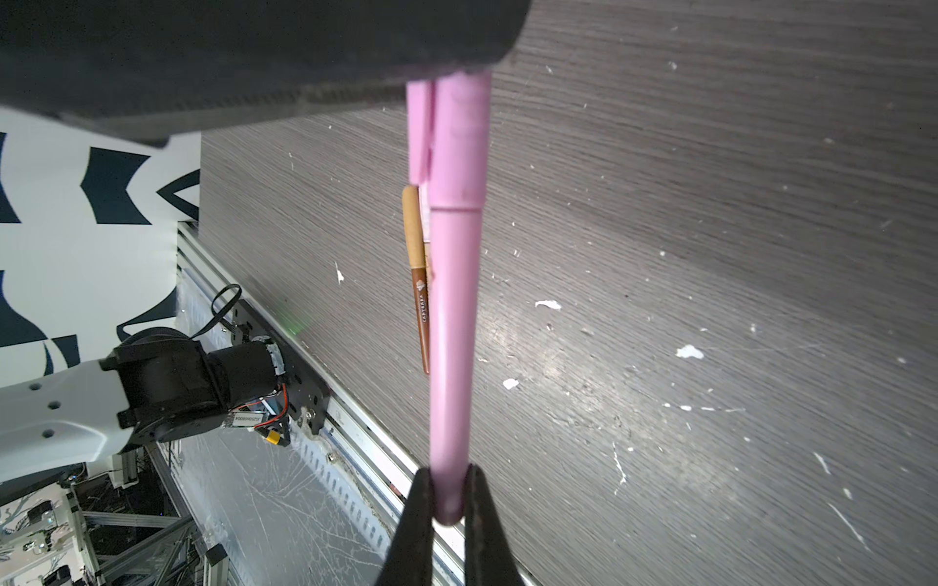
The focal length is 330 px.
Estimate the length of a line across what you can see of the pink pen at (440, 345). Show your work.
Real span ≈ 9.5 cm
Opposite edges: (435, 516), (449, 75)
Span in the image = √((449 − 435)² + (516 − 75)²) = 441 px
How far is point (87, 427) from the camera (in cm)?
24.8
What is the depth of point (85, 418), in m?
0.249
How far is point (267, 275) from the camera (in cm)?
40.3
